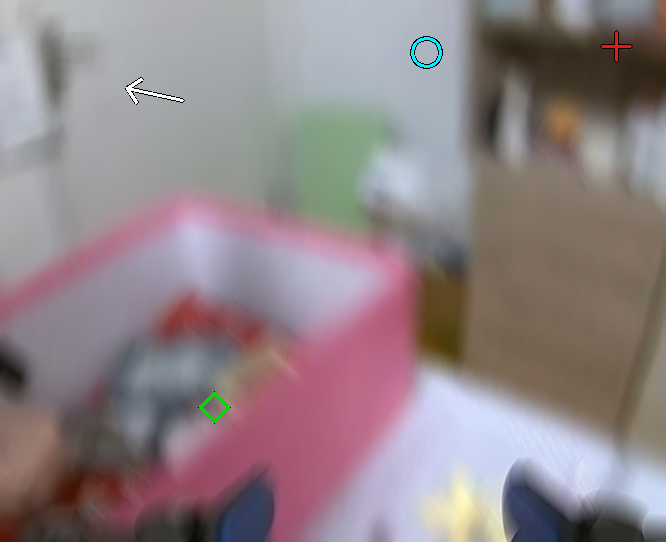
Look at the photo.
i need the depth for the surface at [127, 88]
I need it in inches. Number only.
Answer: 54.7
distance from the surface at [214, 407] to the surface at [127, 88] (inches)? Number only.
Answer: 51.7
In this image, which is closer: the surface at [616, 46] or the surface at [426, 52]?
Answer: surface at [616, 46]
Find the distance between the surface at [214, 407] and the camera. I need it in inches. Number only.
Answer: 12.9
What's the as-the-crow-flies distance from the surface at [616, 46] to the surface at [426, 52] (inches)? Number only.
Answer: 22.0
